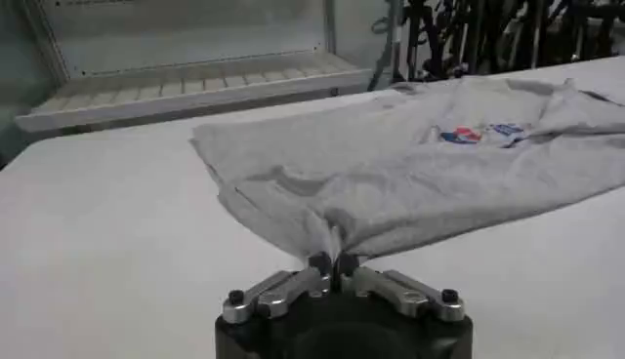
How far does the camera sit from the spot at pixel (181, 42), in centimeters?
109.7
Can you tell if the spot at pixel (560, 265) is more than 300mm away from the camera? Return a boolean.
False
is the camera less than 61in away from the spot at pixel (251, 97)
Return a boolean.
True
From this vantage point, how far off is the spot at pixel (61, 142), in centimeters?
44.7
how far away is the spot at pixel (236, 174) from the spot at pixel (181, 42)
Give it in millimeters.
962
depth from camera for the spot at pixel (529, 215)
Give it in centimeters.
27.2
